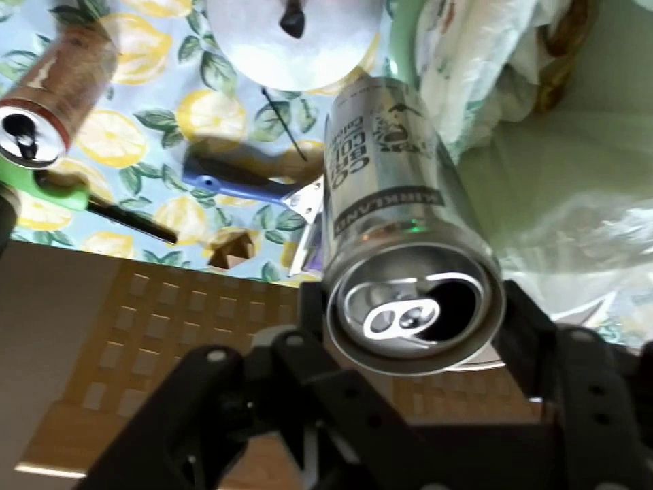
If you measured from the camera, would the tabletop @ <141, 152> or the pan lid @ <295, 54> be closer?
pan lid
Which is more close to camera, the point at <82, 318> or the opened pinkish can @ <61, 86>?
opened pinkish can @ <61, 86>
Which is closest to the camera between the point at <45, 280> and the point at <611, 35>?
point at <611, 35>
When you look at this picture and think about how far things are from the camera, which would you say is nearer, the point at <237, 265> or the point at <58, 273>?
point at <237, 265>
